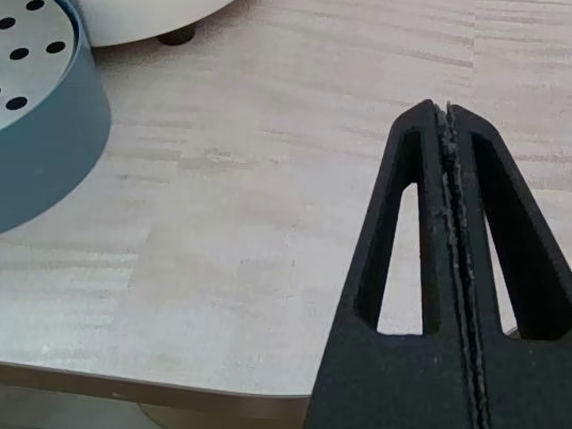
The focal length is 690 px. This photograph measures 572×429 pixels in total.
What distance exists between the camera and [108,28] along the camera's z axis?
337mm

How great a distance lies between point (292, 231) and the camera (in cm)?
28.3

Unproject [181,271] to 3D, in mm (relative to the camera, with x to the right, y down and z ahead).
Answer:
(-40, 22, 278)

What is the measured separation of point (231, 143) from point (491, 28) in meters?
0.153

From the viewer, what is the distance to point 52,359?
26.0 cm

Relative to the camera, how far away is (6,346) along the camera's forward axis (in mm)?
265

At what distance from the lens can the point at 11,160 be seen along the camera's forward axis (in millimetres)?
273

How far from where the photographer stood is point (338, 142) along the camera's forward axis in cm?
30.8

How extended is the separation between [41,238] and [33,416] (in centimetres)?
88.8

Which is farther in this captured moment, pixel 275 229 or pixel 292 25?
pixel 292 25

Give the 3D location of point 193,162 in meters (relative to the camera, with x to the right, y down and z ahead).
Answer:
(-0.040, -0.024, 0.310)

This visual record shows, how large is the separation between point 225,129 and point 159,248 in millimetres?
68

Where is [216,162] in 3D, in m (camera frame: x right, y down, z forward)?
(-0.030, -0.024, 0.309)

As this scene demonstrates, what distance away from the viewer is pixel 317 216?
0.287 metres

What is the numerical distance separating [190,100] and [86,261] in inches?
3.73

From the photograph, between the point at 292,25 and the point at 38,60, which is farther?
the point at 292,25

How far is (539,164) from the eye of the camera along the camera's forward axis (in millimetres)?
290

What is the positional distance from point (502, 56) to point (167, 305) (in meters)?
0.204

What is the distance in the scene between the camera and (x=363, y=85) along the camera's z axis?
32.9 cm

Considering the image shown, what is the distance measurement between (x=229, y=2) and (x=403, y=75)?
115mm
